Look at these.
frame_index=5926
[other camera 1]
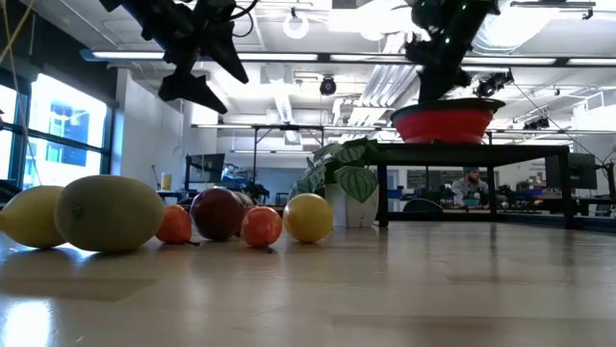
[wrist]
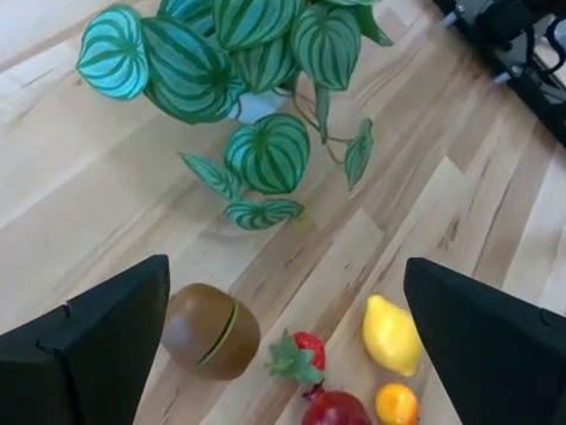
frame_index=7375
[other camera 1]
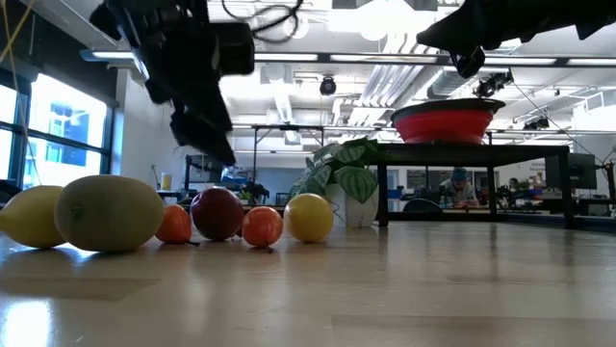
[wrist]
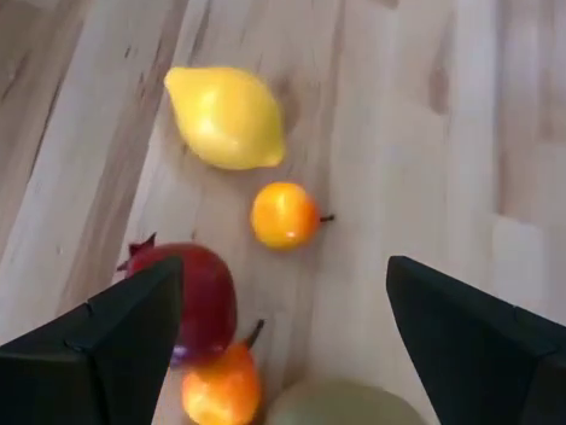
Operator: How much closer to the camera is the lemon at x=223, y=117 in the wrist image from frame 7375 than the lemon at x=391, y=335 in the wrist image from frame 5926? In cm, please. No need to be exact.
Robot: 13 cm
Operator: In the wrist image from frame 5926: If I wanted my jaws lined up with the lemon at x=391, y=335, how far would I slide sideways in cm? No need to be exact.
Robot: Right by 10 cm
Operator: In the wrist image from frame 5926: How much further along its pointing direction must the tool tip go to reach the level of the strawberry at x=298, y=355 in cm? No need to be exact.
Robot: 12 cm
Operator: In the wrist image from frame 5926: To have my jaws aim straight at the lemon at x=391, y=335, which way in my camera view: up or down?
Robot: Down
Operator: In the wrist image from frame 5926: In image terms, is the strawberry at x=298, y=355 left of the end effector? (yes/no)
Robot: No
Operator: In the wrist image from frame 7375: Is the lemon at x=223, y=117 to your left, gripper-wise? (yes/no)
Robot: Yes
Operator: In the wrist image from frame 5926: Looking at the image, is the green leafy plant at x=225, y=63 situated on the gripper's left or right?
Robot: Left
